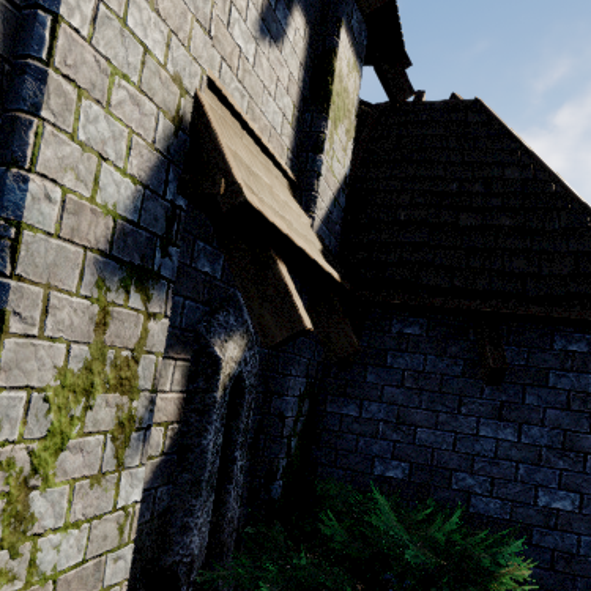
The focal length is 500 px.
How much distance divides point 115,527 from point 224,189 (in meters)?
1.69

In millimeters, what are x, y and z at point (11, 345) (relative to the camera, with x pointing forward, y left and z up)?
(1761, 961, -182)

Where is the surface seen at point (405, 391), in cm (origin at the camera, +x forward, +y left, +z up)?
(512, -116, -102)

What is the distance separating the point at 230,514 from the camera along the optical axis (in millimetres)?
3604

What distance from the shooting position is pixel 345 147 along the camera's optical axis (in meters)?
5.40

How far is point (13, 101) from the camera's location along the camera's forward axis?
1.82 metres

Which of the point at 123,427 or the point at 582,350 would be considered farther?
the point at 582,350

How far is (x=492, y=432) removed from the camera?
477 cm

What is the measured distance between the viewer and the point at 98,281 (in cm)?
213

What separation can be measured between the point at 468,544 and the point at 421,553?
47cm

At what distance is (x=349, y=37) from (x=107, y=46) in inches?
144

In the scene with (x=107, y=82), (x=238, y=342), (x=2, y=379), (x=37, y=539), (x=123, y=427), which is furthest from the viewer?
(x=238, y=342)

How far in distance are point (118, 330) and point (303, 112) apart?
3.20 meters

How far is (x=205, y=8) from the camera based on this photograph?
2761 millimetres

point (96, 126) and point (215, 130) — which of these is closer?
point (96, 126)

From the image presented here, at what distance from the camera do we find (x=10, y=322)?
175 cm

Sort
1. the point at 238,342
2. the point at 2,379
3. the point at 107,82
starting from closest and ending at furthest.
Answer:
the point at 2,379 → the point at 107,82 → the point at 238,342

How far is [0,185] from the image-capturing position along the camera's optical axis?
1.78 m

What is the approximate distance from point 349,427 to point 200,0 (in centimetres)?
398

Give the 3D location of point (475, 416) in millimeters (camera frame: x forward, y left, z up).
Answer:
(4851, -1801, -1224)

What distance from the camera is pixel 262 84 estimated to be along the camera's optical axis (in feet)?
12.9

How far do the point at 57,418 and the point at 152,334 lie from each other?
2.09 ft
